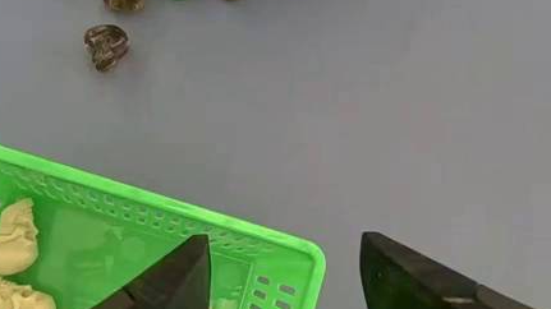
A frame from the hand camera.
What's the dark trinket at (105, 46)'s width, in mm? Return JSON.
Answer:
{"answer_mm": 22}
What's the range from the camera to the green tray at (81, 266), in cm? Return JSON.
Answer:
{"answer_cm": 19.9}
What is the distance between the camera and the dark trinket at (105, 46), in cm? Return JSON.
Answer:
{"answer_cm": 20.2}
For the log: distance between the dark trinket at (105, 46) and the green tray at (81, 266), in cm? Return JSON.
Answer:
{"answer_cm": 10.8}
